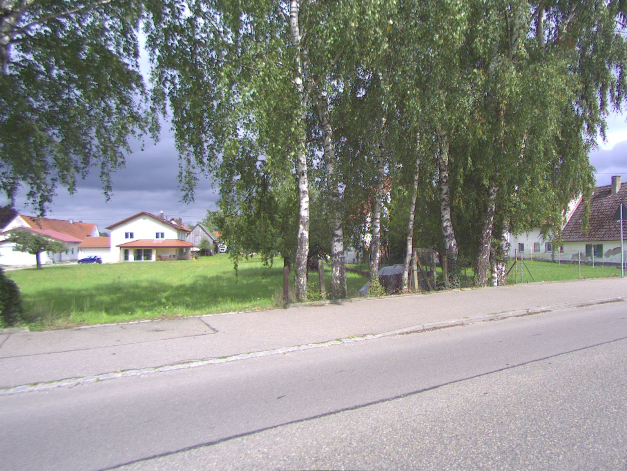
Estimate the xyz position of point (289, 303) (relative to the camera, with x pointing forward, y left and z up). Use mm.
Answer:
(8413, 513, -1416)

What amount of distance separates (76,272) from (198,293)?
70.1 ft

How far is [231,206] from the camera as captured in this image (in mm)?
13278

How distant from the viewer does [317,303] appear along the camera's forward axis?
27.7 ft

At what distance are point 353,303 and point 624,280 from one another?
36.1 feet

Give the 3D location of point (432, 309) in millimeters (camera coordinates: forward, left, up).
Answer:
(7805, -2442, -1457)

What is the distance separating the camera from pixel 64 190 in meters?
7.24

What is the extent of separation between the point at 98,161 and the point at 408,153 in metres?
7.43

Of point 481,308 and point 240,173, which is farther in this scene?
point 240,173

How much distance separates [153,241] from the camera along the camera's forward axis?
69688 mm

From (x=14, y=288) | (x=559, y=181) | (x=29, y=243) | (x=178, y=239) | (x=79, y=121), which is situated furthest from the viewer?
(x=178, y=239)

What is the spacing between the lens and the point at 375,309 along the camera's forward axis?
778 cm

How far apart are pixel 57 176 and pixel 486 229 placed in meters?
11.0

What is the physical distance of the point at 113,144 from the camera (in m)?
7.49

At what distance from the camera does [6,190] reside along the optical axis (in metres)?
8.24

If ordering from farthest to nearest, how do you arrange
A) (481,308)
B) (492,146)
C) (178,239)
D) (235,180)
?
(178,239) → (235,180) → (492,146) → (481,308)

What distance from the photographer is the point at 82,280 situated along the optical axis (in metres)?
25.1

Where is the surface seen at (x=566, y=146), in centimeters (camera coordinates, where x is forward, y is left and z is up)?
(1308, -879, 294)

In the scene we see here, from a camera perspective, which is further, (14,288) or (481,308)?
(481,308)

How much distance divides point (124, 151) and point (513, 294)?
933cm

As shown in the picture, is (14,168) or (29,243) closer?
(14,168)

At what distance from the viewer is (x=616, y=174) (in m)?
35.5

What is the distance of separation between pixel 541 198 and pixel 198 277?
70.0 feet
